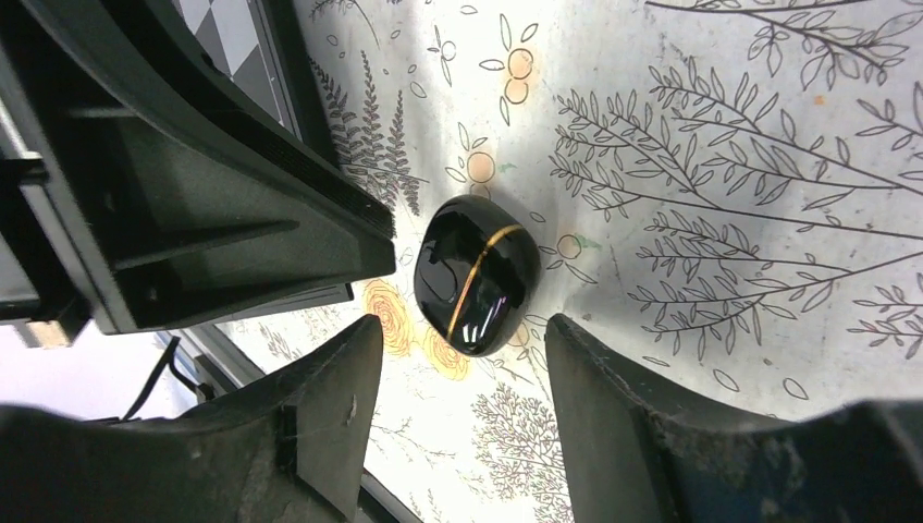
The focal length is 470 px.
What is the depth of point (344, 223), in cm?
14.7
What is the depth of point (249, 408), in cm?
7.6
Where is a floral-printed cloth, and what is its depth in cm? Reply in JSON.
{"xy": [687, 133], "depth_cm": 11.7}
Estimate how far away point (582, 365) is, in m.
0.102
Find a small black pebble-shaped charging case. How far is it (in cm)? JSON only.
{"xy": [479, 264], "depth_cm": 14.5}
